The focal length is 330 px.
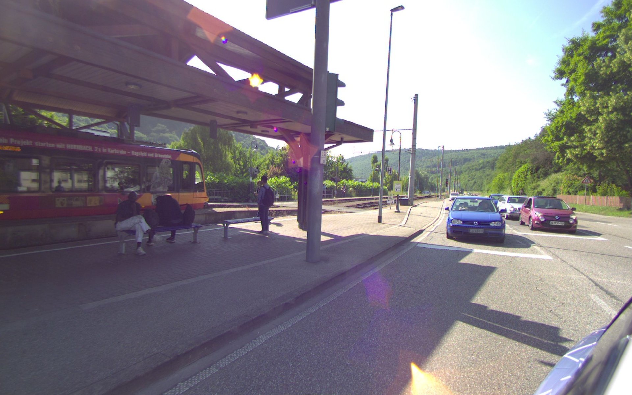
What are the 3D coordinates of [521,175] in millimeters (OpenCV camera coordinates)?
(44788, -3664, 69903)

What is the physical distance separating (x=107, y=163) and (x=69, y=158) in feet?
4.25

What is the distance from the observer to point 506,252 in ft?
27.2

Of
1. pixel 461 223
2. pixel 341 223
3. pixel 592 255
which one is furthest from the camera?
pixel 341 223

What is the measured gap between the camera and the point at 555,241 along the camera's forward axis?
34.3 feet

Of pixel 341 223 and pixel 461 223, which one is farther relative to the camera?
pixel 341 223

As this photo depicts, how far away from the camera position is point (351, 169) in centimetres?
7642

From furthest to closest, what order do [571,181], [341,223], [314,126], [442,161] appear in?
[442,161] → [571,181] → [341,223] → [314,126]

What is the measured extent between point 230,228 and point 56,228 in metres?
5.46

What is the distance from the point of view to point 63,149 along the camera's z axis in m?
12.2

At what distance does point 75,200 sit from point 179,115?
8400mm

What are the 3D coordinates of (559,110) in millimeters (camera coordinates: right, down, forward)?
(21145, -6831, 27903)

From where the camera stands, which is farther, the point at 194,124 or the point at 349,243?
the point at 349,243

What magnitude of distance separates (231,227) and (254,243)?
2992mm

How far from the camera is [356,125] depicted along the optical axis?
1078cm

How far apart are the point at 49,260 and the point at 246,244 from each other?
3742 millimetres

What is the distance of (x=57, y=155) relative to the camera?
39.2 ft

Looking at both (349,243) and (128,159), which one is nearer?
(349,243)

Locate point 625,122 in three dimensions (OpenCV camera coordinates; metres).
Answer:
(19.91, -4.33, 20.75)

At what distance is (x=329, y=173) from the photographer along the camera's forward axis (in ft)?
234

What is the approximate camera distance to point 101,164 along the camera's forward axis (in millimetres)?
13300

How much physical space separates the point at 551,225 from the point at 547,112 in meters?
19.2

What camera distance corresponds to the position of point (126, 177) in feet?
53.5
